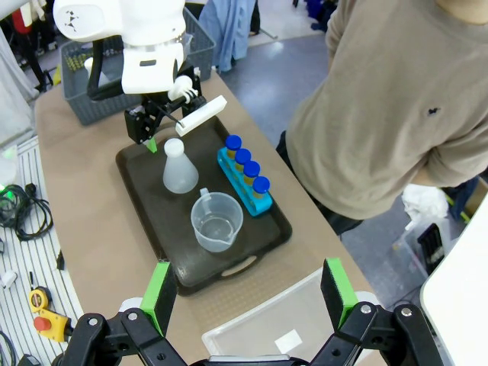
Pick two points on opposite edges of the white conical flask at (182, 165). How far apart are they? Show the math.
True span ≈ 6.3 cm
Edge pixels: (165, 165), (194, 165)
Apparent span = 194 - 165 = 29 px
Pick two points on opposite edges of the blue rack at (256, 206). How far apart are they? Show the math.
True span ≈ 17.6 cm
Edge pixels: (222, 147), (264, 211)
Apparent span = sqrt((264 - 222)^2 + (211 - 147)^2) = 77 px
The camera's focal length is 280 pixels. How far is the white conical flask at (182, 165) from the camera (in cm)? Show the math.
Depth = focal length * true span / apparent span = 280 * 6.3 / 29 = 60.8 cm
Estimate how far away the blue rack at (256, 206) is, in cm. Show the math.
Depth = focal length * true span / apparent span = 280 * 17.6 / 77 = 64.0 cm
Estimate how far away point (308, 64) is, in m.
2.295
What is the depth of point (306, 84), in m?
2.170
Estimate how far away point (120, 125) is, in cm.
71.0
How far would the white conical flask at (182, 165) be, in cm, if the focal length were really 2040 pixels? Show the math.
Depth = focal length * true span / apparent span = 2040 * 6.3 / 29 = 443.2 cm
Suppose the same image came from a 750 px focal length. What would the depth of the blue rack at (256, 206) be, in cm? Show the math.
Depth = focal length * true span / apparent span = 750 * 17.6 / 77 = 171.4 cm
